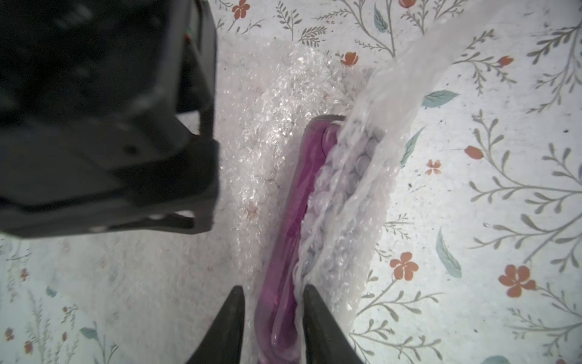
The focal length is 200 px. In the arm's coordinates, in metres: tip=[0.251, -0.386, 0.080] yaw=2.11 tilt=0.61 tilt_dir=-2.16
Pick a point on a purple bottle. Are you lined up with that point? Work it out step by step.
Purple bottle: pixel (275, 330)
Going straight down, the gripper lands at: (285, 283)
Gap right in the image ≈ -0.004 m
Gap up in the image ≈ -0.023 m
Image right, in the arm's axes = (cos(yaw), sin(yaw)) = (cos(2.11), sin(2.11)) = (-0.513, 0.858)
Image up, in the arm's axes = (-sin(yaw), cos(yaw)) = (-0.858, -0.513)
Move = gap right × image right + gap up × image up = -0.004 × (-0.513, 0.858) + (-0.023) × (-0.858, -0.513) = (0.022, 0.008) m
Goal = tip + move = (0.251, -0.386) + (0.022, 0.008) = (0.273, -0.378) m
Length of the move = √(0.022² + 0.008²) = 0.023 m
Lined up (within 0.02 m)? 0.023 ≥ 0.02, so no
